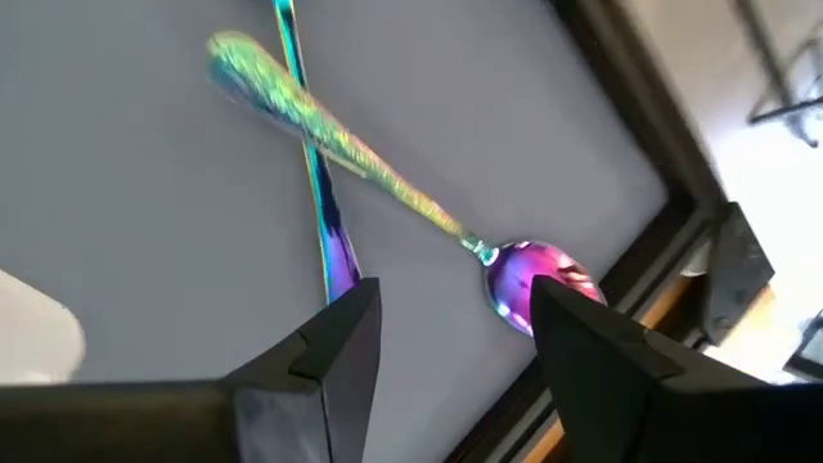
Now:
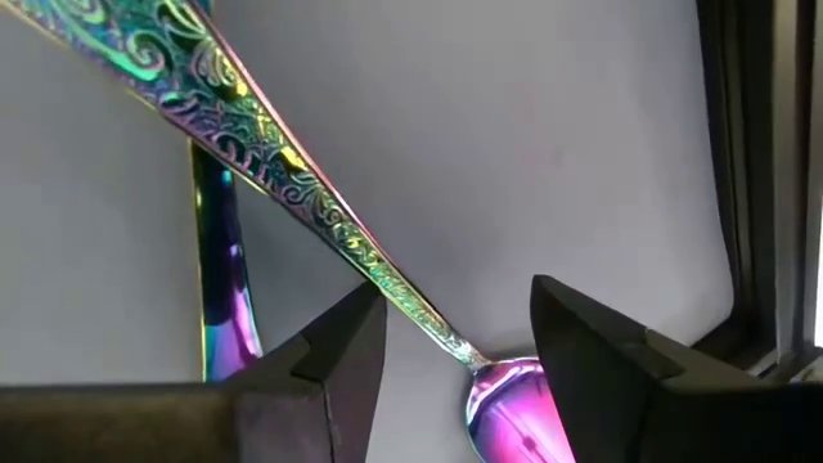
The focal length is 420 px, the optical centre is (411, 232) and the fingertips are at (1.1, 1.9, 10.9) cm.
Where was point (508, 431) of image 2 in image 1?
[510, 278]
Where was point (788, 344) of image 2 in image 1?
[711, 206]
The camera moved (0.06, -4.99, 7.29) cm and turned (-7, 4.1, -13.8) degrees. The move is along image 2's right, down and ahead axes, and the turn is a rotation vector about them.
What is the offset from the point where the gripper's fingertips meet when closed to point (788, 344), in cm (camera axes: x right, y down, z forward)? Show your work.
Match in image 1: (711, 206)
Lens distortion: small
Without the rotation = (711, 206) rotated by (7, -4.1, 13.8) degrees = (673, 223)
Shift in y = 223 - 344 = -121 px
Pixels from centre = 223 - 232 = -9 px
Depth = (focal length * move down - pixels from centre * move ahead) / shift = (420 * (-4.99) - (-9) * 7.29) / (-121) = (-2095.8 - (-65.61)) / (-121) = -2030.19 / (-121) = 16.8 cm
Right of the camera: about 15.3 cm
Down from the camera: about 4.5 cm
From the fingertips = (right, down, depth) - fingertips = (15.3, 4.5, 16.8) - (1.1, 1.9, 10.9) = (14.2, 2.6, 5.9) cm
Between the fingers? no
